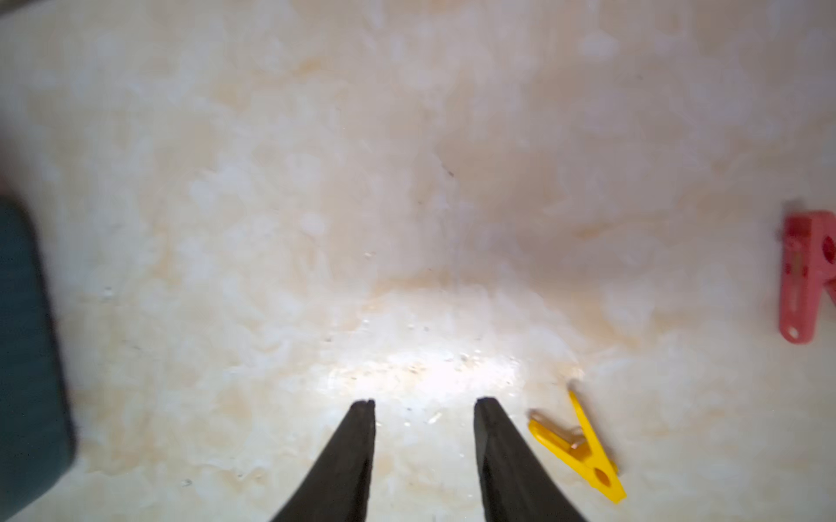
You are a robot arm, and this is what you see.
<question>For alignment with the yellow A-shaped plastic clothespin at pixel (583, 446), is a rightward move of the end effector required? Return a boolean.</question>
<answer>true</answer>
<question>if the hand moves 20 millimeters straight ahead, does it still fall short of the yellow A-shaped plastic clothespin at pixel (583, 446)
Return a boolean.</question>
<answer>true</answer>
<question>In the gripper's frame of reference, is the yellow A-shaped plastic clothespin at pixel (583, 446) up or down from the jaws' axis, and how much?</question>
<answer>down 73 millimeters</answer>
